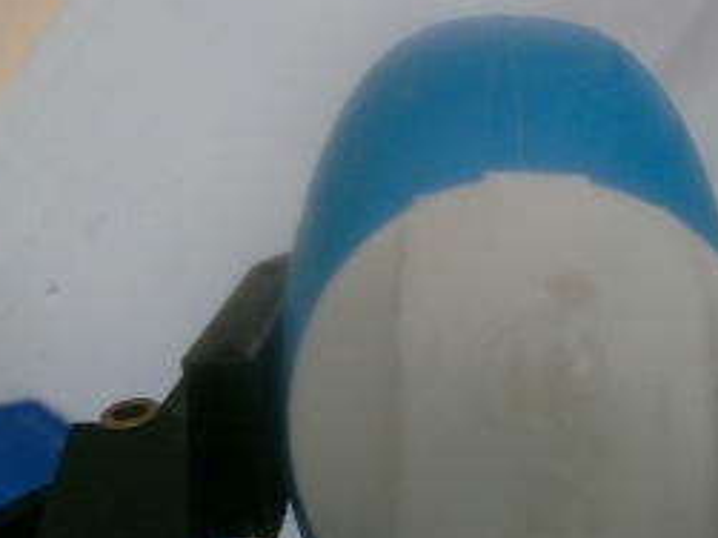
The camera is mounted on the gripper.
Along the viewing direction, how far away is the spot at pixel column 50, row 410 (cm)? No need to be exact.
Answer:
37 centimetres
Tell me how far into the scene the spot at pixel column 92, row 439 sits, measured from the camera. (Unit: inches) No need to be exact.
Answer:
3 inches
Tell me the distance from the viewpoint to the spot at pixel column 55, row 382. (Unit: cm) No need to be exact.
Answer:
37 centimetres
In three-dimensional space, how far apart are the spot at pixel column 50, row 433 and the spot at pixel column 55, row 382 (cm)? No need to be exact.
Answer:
4 centimetres
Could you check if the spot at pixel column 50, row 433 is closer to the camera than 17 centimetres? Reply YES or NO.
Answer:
NO
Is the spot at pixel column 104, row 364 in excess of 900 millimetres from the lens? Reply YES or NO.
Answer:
NO
